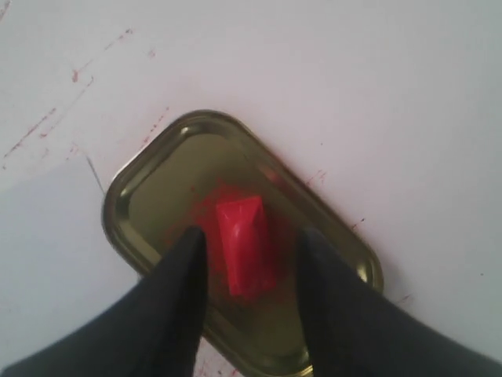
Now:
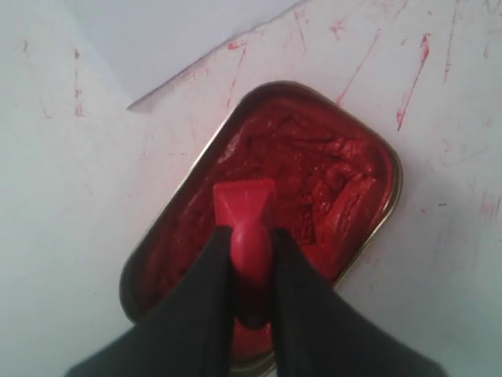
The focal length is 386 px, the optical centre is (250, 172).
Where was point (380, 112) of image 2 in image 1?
out of view
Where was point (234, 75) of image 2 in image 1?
out of view
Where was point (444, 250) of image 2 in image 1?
out of view
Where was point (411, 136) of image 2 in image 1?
out of view
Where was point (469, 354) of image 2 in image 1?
out of view
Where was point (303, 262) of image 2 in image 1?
on the gripper
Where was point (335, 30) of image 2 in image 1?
out of view
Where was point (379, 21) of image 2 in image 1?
out of view
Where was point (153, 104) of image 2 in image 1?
out of view
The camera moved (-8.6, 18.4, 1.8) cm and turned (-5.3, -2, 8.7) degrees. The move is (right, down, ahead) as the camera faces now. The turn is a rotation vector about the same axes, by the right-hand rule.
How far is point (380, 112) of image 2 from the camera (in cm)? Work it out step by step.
In image 1: out of view, so can't triangulate
Estimated depth ≈ 18.4 cm
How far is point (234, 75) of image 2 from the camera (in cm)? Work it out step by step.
In image 1: out of view, so can't triangulate
Estimated depth ≈ 18.5 cm
